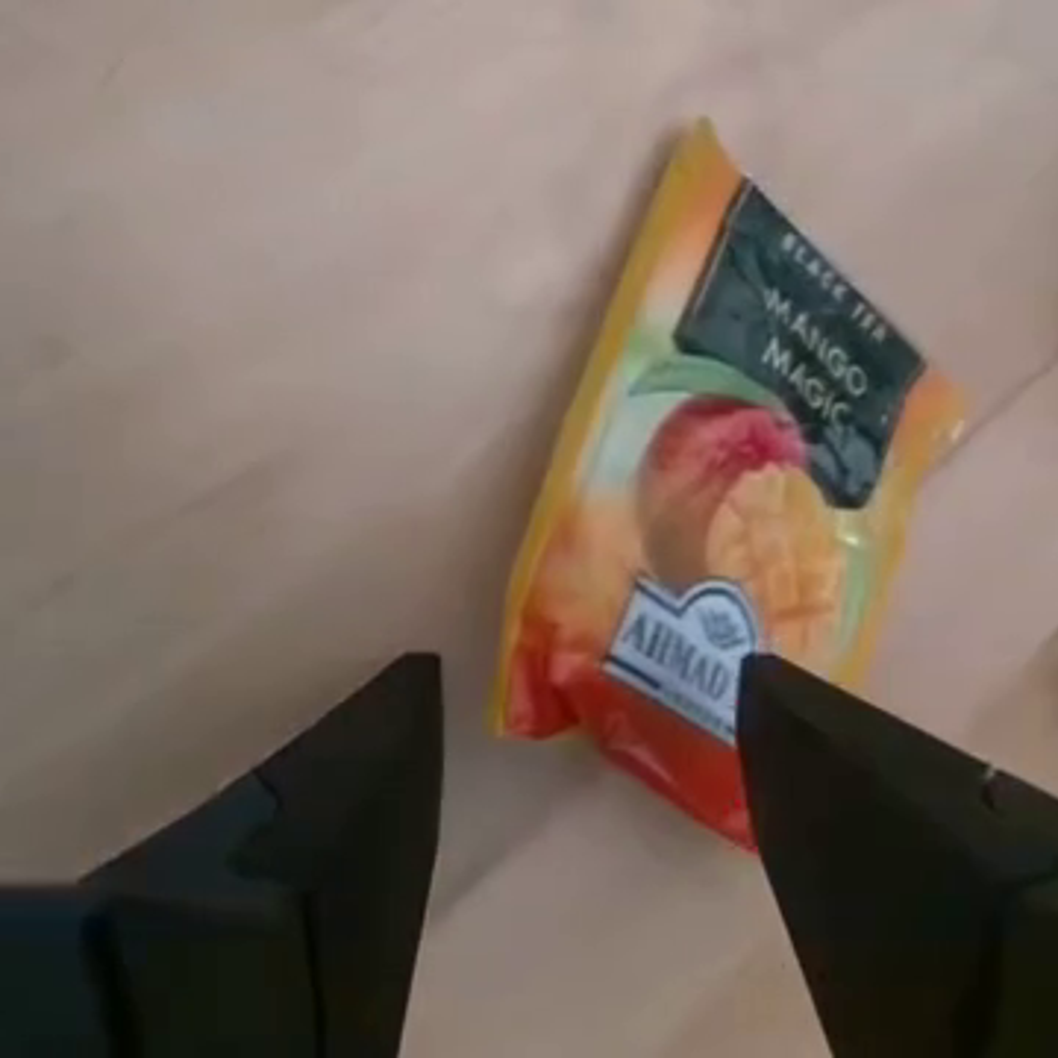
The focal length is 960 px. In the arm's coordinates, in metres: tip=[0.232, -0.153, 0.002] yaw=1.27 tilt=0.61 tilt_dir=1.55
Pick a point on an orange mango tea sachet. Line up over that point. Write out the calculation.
Orange mango tea sachet: at (721, 530)
Where the gripper would land: (595, 703)
Offset right in the image ≈ 0.021 m
Offset up in the image ≈ 0.018 m
Image right, in the arm's axes = (cos(yaw), sin(yaw)) = (cos(1.27), sin(1.27)) = (0.296, 0.955)
Image up, in the arm's axes = (-sin(yaw), cos(yaw)) = (-0.955, 0.296)
Move = offset right · image right + offset up · image up = 0.021 · (0.296, 0.955) + 0.018 · (-0.955, 0.296) = (-0.011, 0.025) m
Target = tip + move = (0.232, -0.153) + (-0.011, 0.025) = (0.221, -0.128) m
Length of the move = √((-0.011)² + 0.025²) = 0.027 m
Already lined up (within 0.02 m)? 0.027 ≥ 0.02, so no
